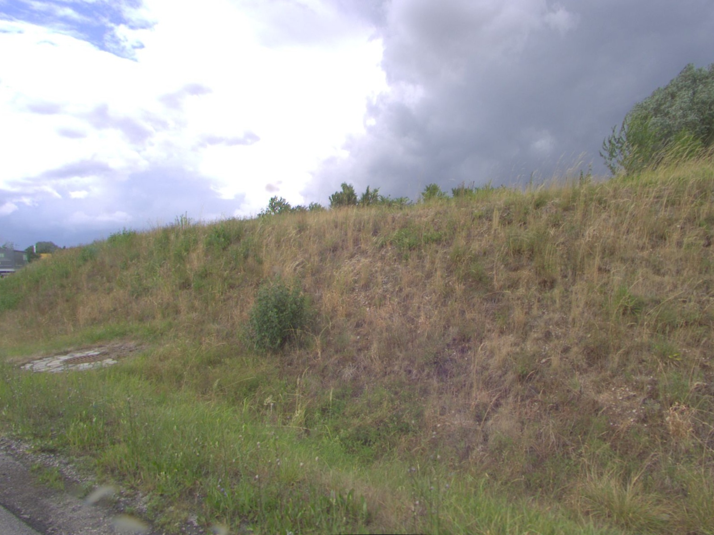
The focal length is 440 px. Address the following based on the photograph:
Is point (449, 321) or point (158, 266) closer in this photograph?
point (449, 321)

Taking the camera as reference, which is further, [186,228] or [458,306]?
[186,228]

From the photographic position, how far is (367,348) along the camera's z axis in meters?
6.86

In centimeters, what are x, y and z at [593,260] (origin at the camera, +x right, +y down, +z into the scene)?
(358, -10, 645)

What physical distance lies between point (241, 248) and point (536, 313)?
8032 millimetres

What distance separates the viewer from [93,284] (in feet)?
48.1

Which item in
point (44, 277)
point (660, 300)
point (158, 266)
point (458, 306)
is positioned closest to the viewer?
point (660, 300)

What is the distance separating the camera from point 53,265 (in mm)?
20521

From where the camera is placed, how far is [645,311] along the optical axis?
5.46m

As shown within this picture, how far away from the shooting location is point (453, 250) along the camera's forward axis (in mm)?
8108

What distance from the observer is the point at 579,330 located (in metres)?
5.63

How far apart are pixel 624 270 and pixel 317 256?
244 inches

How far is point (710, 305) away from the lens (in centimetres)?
520

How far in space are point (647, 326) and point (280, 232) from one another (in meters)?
8.58

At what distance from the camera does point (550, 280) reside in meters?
6.51

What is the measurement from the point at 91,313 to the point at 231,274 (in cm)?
395

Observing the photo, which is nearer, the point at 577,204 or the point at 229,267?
the point at 577,204

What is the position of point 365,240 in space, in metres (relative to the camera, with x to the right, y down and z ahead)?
(0.20, -0.57, 9.68)

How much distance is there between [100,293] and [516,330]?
1219 cm

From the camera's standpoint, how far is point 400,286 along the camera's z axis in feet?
25.9

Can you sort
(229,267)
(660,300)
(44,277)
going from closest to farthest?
(660,300), (229,267), (44,277)

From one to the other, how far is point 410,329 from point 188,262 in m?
8.38

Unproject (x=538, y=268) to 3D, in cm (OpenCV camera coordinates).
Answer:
(288, 2, 681)
